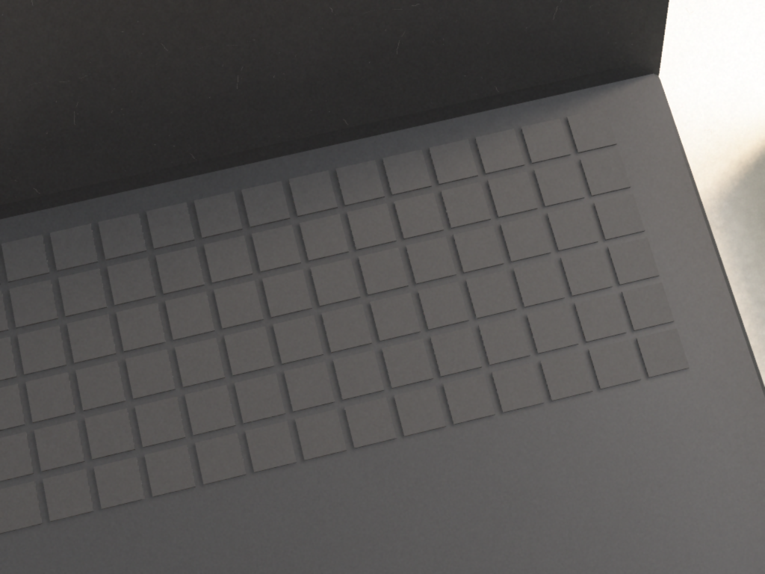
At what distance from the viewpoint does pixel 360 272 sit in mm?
579

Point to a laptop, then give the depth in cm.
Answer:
[362, 295], 57.6 cm

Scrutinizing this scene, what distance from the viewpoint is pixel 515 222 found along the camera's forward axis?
58.5cm

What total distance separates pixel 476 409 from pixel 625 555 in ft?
0.249

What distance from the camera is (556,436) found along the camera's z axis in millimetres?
558

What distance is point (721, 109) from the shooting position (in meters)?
0.615

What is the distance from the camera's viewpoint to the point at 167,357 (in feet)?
1.857

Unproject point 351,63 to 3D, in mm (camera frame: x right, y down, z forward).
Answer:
(-12, -83, 560)

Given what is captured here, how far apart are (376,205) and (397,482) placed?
0.109 meters

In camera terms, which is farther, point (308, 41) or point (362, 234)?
point (362, 234)

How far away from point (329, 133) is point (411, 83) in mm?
39

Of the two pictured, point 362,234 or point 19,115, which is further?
point 362,234

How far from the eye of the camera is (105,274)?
1.896ft

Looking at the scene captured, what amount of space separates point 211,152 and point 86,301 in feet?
0.246

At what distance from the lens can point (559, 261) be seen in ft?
1.905

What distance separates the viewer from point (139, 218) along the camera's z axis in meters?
0.584

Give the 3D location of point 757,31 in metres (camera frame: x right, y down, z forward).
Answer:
(0.157, -0.107, 0.627)
